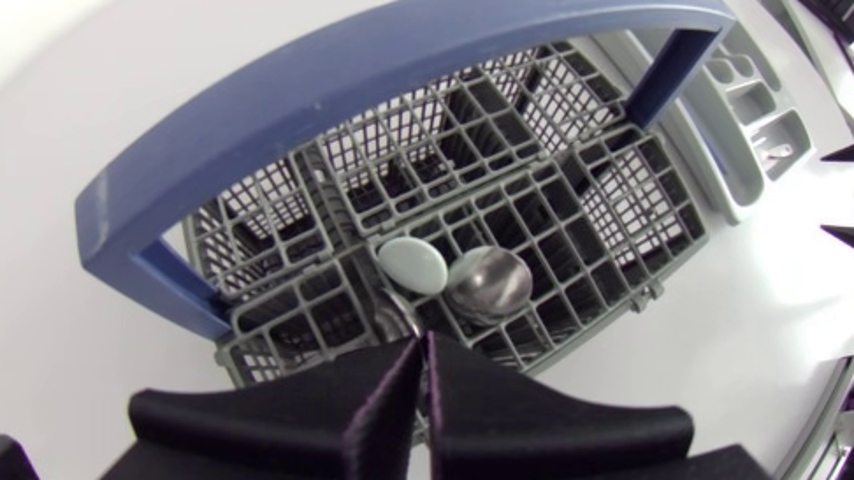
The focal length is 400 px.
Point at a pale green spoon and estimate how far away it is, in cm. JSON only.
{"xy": [412, 266], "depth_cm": 12.6}
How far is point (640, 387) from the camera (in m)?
0.258
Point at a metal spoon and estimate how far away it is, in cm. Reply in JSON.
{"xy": [491, 280], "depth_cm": 12.8}
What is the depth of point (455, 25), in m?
0.062
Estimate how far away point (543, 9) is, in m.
0.065
